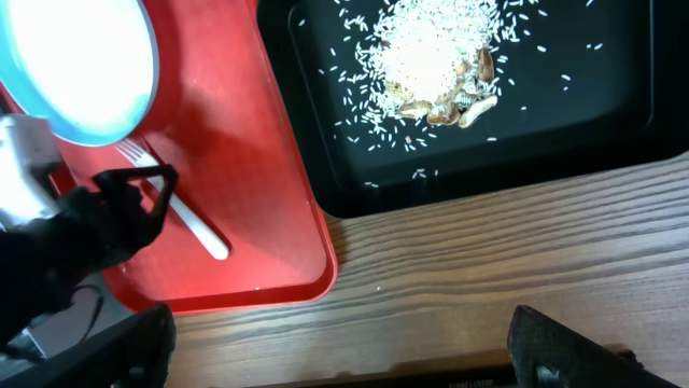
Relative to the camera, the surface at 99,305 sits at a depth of 41.9 centimeters.
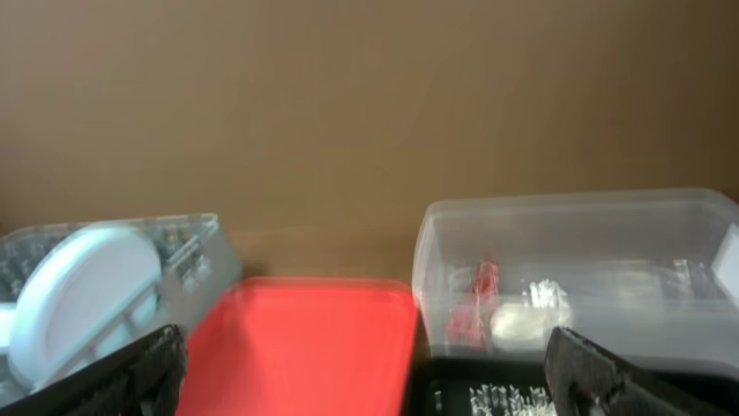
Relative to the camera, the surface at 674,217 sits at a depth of 41.7 centimeters.
